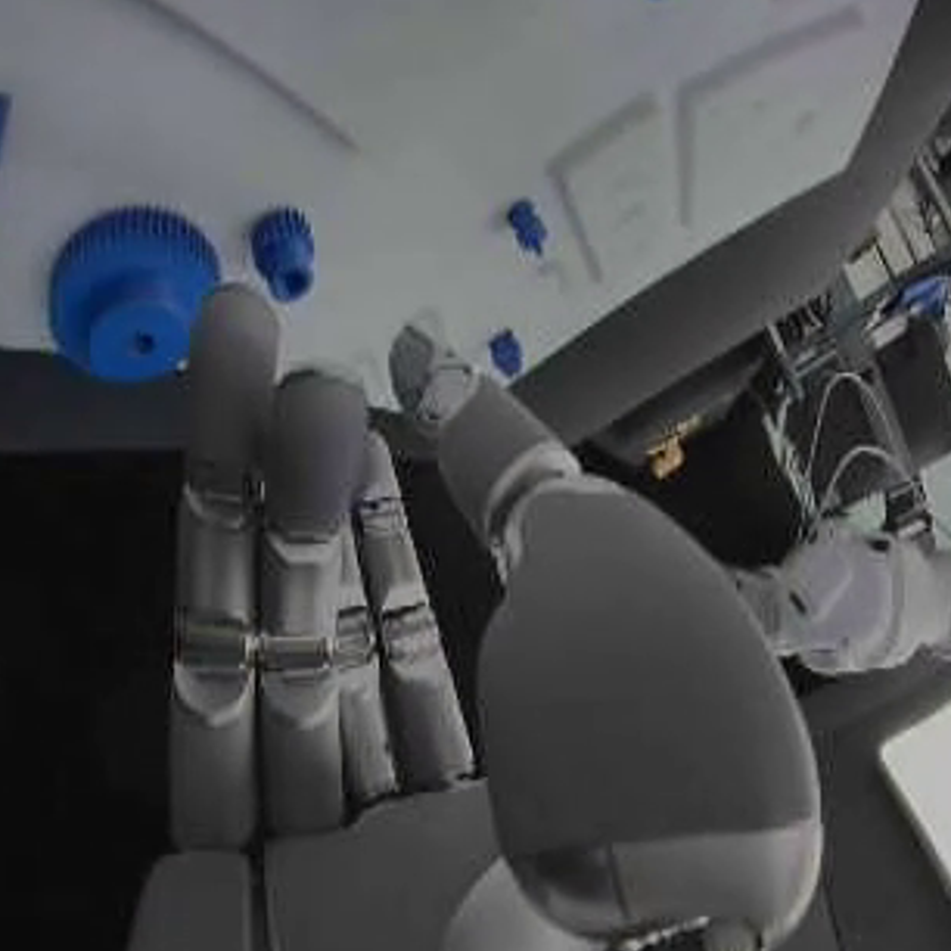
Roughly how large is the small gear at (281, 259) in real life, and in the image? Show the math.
Real size ~ 2.7 cm
Edge pixels: (281, 209), (281, 299)
Size in pixels = 299 - 209 = 90 px
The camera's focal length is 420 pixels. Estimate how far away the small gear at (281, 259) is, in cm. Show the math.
Distance = focal length * real size / size in pixels = 420 * 2.7 / 90 = 12.6 cm
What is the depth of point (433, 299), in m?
0.209
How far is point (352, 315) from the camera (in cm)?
18.8
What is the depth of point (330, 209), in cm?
13.2
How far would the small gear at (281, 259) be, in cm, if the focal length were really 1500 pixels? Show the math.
Distance = focal length * real size / size in pixels = 1500 * 2.7 / 90 = 45.0 cm
